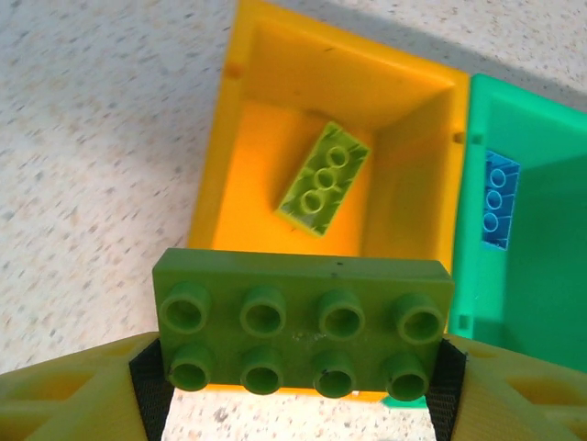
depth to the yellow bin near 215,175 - 142 millimeters
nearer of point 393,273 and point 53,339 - point 393,273
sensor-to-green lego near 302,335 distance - 81 millimeters
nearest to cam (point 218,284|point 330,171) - point 218,284
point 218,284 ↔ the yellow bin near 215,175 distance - 73 millimeters
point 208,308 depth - 77 millimeters
